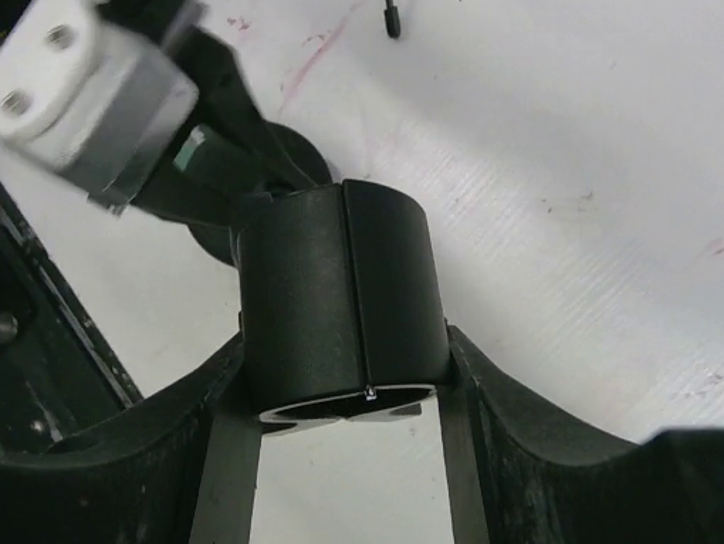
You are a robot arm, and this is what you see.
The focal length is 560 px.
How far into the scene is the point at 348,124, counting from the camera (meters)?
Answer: 0.434 m
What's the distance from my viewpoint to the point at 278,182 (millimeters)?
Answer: 269 mm
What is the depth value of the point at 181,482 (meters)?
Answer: 0.077 m
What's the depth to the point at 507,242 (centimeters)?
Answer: 38.0 cm
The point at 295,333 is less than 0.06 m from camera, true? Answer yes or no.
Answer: no
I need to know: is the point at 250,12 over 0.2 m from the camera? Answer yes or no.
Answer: yes
